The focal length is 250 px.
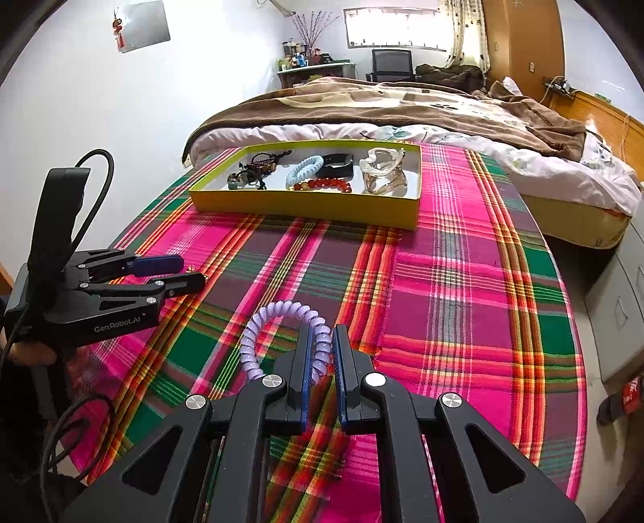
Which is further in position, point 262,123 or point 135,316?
point 262,123

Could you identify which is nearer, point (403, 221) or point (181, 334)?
point (181, 334)

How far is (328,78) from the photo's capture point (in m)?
1.54

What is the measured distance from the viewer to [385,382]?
0.240 ft

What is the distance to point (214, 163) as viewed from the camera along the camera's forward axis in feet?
1.44

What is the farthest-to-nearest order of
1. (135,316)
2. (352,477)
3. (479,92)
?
(479,92), (135,316), (352,477)

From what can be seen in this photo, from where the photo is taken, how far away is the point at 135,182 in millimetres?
1084

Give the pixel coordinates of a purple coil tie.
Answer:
(282, 334)

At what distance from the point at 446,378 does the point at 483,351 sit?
1.31 inches

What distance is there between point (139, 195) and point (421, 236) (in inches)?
60.76

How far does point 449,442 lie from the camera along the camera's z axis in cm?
4.7

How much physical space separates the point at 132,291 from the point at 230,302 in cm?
8.0

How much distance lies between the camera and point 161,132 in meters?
1.14

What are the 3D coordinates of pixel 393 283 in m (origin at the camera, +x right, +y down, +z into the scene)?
(0.055, 0.010, 0.180)

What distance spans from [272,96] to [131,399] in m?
1.25

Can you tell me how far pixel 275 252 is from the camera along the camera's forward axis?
0.22 metres

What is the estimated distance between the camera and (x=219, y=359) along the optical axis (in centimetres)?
15.4

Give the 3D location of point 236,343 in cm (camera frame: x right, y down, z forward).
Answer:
(-5.9, 5.1, 16.2)
